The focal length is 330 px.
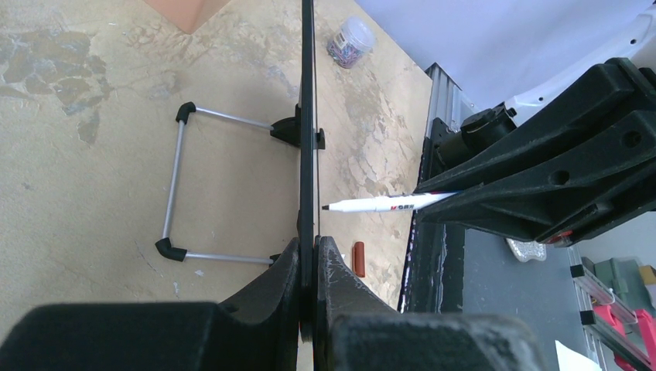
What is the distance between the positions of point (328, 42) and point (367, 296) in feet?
1.761

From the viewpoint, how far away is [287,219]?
0.363 m

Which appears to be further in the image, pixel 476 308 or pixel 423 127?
pixel 423 127

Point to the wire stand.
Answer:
(174, 190)

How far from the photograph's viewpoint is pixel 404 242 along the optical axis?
46.7cm

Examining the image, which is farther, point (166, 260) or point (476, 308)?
point (476, 308)

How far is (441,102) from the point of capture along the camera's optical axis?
2.363 feet

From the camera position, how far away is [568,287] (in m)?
0.750

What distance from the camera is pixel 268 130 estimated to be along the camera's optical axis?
0.396 metres

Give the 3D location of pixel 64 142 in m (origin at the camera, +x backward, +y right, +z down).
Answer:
(-0.261, -0.214, -0.037)

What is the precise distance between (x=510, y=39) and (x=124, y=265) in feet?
2.606

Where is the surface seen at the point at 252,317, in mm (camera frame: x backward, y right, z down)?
(-66, -16, 25)

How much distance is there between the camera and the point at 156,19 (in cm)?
36.0

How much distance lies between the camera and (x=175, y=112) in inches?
13.00

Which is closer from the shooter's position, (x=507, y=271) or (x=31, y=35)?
(x=31, y=35)

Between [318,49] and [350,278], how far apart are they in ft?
1.625

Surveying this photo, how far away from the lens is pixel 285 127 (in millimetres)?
395

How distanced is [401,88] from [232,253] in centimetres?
47.6
